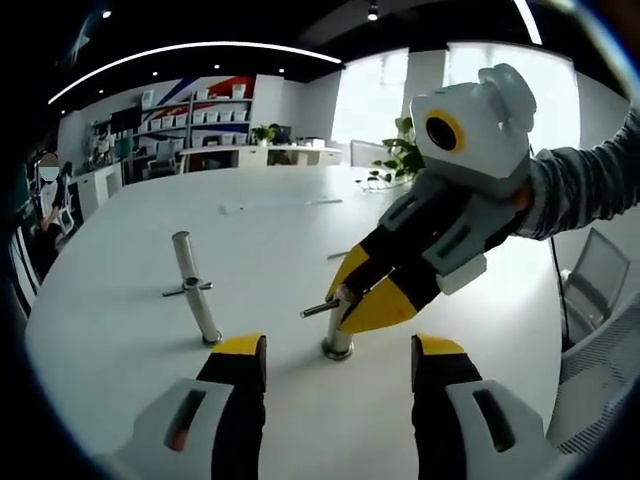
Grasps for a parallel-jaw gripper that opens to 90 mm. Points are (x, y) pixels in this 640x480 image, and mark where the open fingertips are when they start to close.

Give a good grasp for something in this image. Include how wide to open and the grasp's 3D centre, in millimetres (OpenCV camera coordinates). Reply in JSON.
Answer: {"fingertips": [[189, 325], [219, 300]], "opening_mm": 34, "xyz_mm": [-97, 52, 133]}

